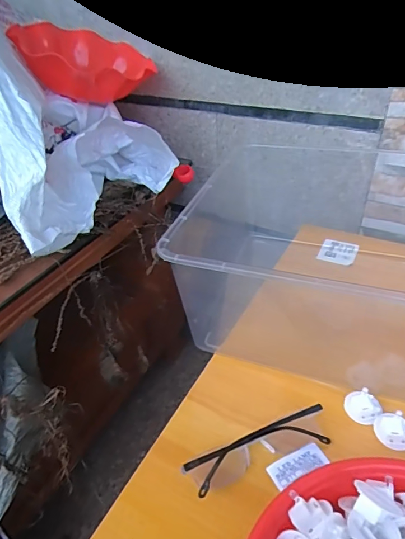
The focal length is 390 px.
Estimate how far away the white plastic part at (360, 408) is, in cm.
36.7
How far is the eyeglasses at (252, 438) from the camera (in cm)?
33.7
